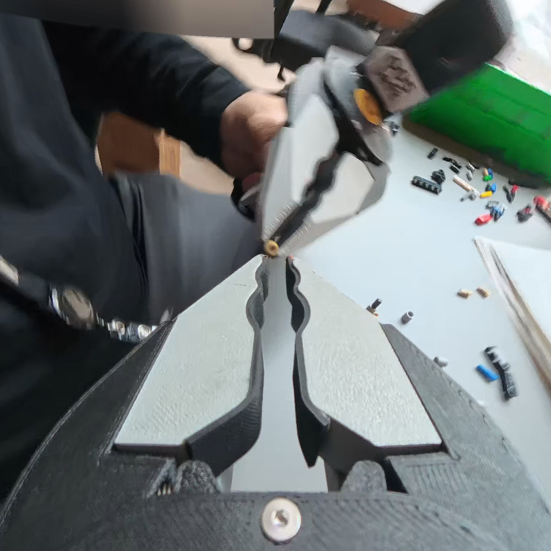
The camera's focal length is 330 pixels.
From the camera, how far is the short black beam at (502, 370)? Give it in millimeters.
270 millimeters.
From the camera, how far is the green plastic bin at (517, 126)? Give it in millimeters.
486 millimeters.
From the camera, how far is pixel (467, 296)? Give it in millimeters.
318 millimeters.
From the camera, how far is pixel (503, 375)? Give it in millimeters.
268 millimeters.
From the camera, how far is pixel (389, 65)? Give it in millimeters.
220 millimeters.
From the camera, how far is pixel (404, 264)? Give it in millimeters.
325 millimeters.
